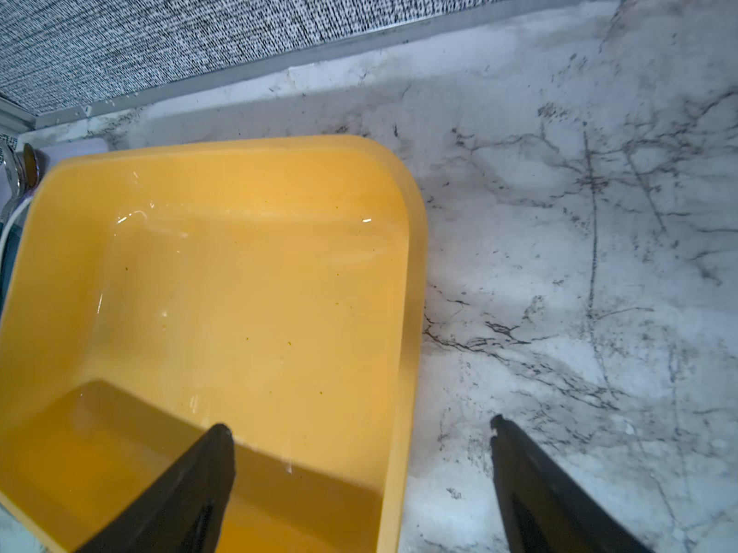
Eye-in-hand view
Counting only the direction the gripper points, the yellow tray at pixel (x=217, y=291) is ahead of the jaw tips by 15.6 cm.
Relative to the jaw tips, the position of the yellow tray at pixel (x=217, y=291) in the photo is higher.
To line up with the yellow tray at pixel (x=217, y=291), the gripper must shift left.
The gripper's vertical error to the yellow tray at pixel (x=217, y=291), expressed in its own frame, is 4.1 cm down.
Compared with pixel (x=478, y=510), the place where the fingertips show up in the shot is higher.
